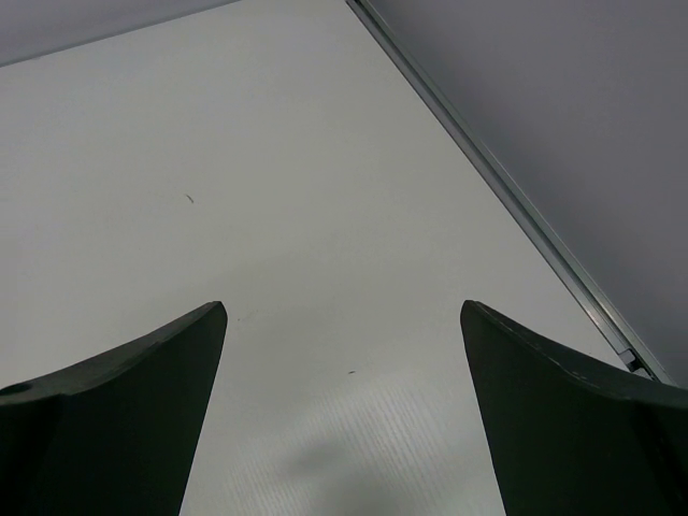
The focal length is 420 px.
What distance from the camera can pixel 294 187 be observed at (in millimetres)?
443

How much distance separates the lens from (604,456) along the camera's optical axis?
68mm

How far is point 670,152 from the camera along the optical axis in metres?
0.335

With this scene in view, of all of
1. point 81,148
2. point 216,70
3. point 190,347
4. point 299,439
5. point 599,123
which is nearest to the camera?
point 190,347

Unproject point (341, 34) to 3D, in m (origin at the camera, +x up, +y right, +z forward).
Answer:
(0.306, -0.006, 0.557)

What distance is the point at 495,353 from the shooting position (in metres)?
0.119

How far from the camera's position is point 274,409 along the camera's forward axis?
0.346 metres

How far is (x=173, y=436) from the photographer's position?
0.351ft

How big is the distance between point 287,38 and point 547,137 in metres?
0.350

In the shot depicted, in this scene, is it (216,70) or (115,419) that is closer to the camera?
(115,419)

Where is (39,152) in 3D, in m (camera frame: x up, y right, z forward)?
(0.123, -0.337, 0.456)

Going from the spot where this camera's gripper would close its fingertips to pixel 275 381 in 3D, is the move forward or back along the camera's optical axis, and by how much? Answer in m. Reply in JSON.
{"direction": "forward", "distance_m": 0.207}

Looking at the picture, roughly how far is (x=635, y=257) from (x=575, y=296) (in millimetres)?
70

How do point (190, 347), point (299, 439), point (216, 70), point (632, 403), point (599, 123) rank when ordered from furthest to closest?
point (216, 70), point (599, 123), point (299, 439), point (190, 347), point (632, 403)

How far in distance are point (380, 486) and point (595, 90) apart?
385 millimetres

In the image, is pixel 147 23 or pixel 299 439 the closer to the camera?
pixel 299 439

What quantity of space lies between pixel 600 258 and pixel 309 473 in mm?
358

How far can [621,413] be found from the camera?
0.210 feet

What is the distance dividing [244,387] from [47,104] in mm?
415

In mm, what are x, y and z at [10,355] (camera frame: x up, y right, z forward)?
(-79, -291, 360)

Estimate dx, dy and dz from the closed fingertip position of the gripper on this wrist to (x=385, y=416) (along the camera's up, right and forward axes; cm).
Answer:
(-10.9, 3.4, 19.6)

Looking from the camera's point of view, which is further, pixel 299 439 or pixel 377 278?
pixel 377 278

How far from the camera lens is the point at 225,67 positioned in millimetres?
522

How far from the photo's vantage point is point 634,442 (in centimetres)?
6.1

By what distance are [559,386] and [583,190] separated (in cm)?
41.1

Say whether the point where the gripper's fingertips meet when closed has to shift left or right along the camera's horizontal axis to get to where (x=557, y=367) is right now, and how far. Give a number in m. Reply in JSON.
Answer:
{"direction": "right", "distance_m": 0.046}

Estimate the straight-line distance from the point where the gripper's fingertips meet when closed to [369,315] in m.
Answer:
0.237
